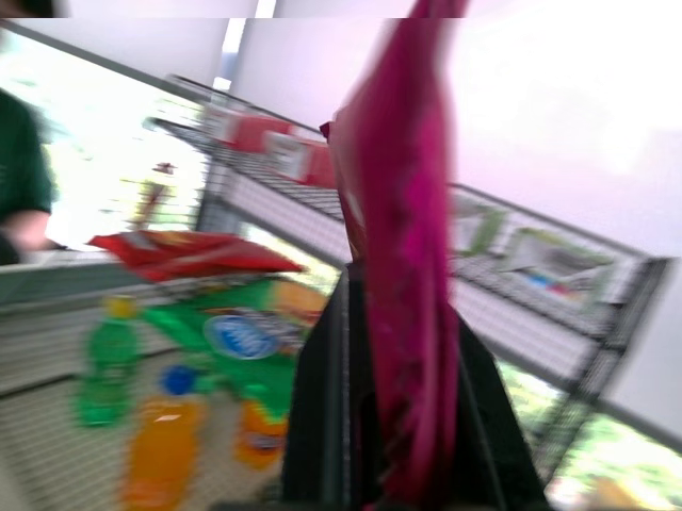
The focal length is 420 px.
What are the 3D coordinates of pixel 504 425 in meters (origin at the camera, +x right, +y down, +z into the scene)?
(0.026, 0.027, 0.065)

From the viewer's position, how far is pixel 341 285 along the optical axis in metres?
0.084

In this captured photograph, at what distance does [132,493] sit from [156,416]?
81 mm

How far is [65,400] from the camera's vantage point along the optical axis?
526 mm

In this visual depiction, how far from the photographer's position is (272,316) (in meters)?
0.430

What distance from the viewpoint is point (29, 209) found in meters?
0.909

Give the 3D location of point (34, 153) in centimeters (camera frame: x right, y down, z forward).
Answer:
(-64.7, -21.7, 89.2)

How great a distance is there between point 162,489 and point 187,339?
0.159m

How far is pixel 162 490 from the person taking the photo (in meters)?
0.389

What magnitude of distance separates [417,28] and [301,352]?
5.8cm

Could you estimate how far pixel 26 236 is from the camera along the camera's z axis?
86.7 centimetres

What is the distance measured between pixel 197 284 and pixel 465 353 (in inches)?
15.84

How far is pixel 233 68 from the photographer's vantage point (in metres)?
1.013

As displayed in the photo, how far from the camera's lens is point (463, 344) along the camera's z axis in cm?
7.3

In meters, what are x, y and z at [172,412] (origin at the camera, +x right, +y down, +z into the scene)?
(-0.152, 0.148, 0.389)

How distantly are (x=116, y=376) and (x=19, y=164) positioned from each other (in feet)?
2.214

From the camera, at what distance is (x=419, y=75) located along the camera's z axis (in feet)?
0.230
